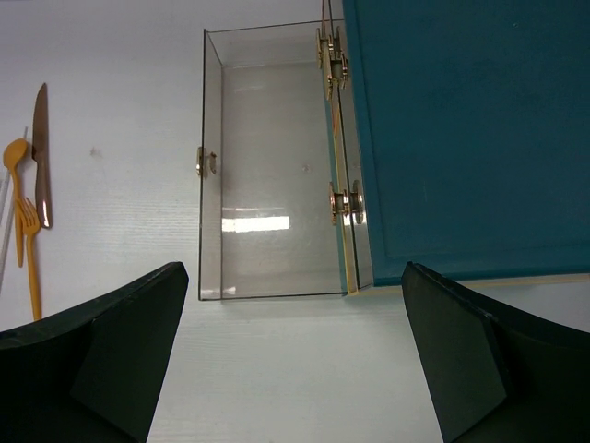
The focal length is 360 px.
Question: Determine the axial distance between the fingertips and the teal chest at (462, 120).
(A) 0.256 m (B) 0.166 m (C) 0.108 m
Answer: C

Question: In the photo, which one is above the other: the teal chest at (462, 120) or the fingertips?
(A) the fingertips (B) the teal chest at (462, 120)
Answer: B

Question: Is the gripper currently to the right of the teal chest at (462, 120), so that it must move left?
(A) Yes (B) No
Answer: B

